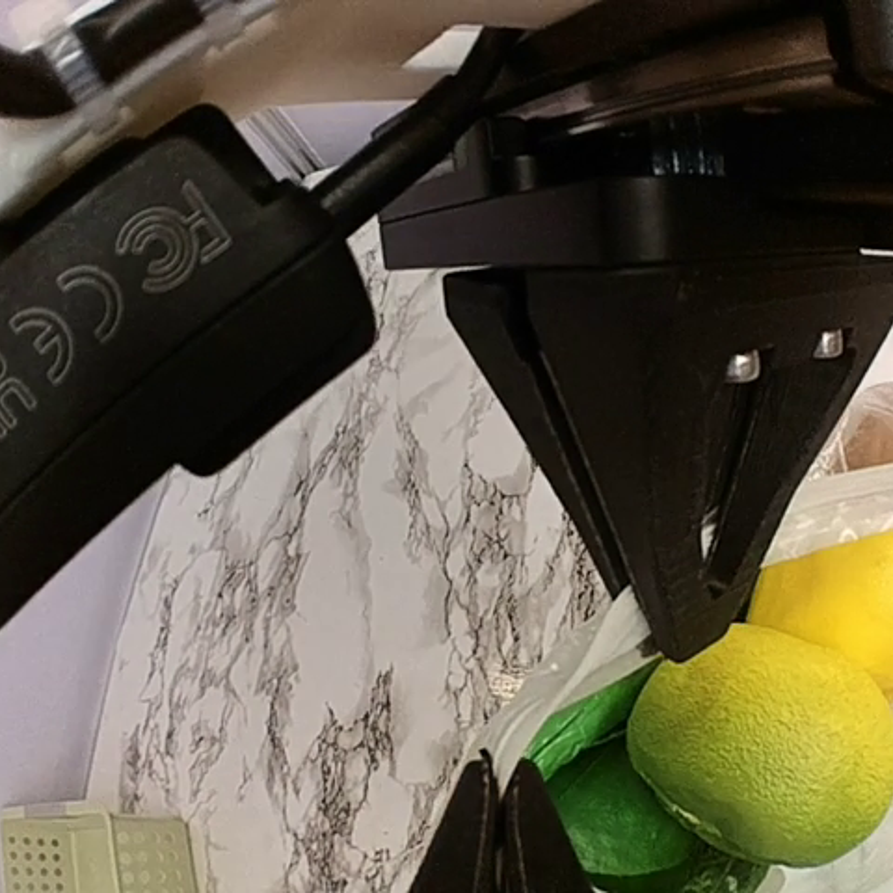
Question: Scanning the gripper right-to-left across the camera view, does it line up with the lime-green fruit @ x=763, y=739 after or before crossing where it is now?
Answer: before

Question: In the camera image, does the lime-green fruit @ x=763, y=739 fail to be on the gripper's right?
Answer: no

